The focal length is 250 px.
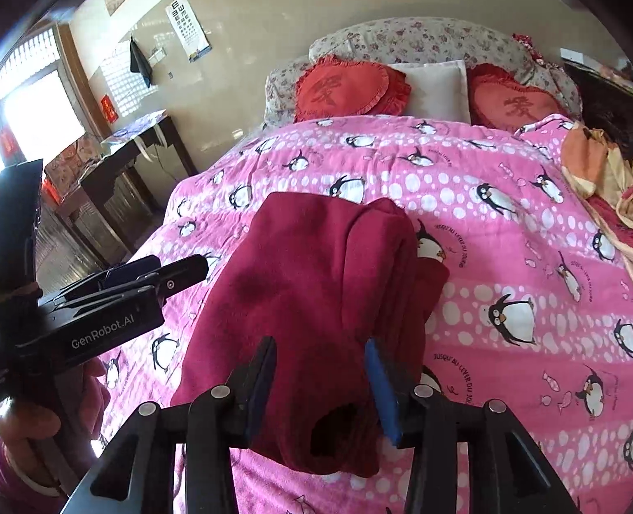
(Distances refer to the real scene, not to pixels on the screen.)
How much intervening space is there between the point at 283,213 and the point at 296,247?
57mm

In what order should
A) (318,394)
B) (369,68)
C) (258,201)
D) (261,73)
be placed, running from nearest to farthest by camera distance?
(318,394)
(258,201)
(369,68)
(261,73)

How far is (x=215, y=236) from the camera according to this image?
38.6 cm

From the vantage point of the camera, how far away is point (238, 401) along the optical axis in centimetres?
6.9

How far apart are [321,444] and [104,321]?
5.24 inches

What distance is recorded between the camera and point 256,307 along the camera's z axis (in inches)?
7.58

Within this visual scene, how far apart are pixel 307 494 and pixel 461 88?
0.994m

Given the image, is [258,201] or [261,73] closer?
[258,201]

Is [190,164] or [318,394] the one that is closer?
[318,394]

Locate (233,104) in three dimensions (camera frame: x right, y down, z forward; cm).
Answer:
(-50.3, -94.9, 129.8)

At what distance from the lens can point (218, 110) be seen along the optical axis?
1.349 meters

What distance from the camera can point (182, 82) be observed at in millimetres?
1210

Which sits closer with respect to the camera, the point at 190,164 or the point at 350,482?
the point at 350,482

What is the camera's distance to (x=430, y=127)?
0.381 m

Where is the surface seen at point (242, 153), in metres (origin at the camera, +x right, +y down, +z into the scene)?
(-0.209, -0.299, 0.661)

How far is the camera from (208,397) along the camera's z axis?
6.7 cm

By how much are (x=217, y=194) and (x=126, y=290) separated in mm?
386

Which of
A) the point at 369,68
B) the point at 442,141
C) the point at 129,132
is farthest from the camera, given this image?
the point at 129,132

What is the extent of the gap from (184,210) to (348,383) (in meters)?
0.514

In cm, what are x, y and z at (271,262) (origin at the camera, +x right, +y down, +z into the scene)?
(-3.8, 0.5, 21.4)

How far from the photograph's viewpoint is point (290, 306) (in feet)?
0.590

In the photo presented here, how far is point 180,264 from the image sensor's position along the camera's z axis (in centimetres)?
14.4

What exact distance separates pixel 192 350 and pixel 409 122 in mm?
486
